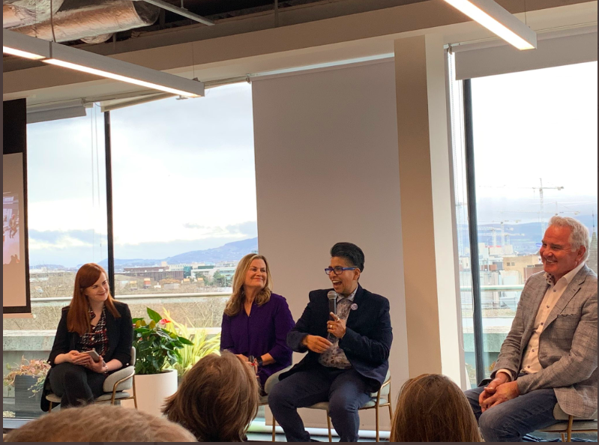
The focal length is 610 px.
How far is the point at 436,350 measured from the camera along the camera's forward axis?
14.2ft

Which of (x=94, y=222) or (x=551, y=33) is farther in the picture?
(x=94, y=222)

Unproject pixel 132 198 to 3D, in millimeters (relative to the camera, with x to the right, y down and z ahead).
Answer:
(-1742, -246, 6348)

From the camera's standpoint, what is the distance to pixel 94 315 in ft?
14.9

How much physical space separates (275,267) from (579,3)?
126 inches

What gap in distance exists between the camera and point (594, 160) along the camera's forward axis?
459 cm

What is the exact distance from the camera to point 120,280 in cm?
645

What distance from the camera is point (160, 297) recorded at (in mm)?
6273

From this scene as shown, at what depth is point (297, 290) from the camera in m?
5.50

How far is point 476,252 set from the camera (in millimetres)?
5039

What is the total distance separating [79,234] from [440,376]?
552 cm

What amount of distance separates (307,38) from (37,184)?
3.64m

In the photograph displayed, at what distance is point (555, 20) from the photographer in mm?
4332

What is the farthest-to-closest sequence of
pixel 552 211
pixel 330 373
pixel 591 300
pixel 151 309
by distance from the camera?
pixel 151 309 > pixel 552 211 > pixel 330 373 > pixel 591 300

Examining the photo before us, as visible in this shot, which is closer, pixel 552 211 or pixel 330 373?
pixel 330 373

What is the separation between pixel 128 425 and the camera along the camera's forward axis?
0.60m

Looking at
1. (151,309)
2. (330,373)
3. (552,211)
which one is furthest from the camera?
(151,309)

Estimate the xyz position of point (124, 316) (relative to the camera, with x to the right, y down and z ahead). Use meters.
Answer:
(-1.31, 0.70, 4.55)

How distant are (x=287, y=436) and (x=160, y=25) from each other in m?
3.77

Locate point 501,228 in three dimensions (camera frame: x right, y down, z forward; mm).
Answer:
(1651, 46, 4988)

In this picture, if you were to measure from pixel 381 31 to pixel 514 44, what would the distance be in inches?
43.2

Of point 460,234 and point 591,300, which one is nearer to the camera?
point 591,300

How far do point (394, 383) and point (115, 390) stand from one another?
2.29 m
